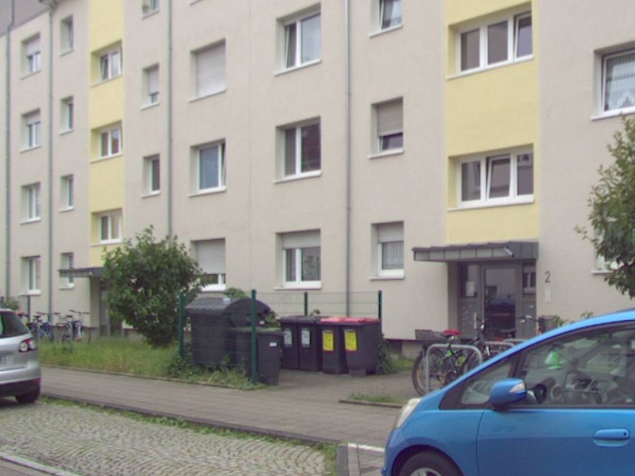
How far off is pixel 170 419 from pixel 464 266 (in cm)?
778

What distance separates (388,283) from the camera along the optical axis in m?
17.0

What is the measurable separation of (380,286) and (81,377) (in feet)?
21.0

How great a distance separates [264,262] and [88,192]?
9914 millimetres

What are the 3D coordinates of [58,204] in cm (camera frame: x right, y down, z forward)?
(-924, -112, 2944)

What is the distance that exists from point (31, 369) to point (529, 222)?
8.93 m

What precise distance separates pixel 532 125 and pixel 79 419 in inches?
369

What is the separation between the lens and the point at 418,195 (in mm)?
16519

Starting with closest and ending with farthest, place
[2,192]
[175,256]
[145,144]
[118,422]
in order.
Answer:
[118,422] < [175,256] < [145,144] < [2,192]

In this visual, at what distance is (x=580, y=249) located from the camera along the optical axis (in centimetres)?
1350

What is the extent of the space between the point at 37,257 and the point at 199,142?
10987mm

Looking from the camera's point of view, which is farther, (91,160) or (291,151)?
(91,160)

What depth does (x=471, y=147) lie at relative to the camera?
50.8 ft

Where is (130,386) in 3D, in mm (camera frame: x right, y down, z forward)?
(-3228, 2532, 13820)

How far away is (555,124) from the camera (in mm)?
14027

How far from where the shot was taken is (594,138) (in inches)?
528

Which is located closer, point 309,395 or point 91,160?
point 309,395

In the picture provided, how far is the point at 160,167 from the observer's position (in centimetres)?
2440

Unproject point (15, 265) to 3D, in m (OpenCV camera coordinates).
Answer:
(-11.66, 1.12, 31.94)

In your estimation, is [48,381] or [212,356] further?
[48,381]

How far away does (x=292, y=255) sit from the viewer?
20512 mm

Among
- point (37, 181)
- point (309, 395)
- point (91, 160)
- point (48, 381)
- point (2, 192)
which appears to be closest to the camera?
point (309, 395)

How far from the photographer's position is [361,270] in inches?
696
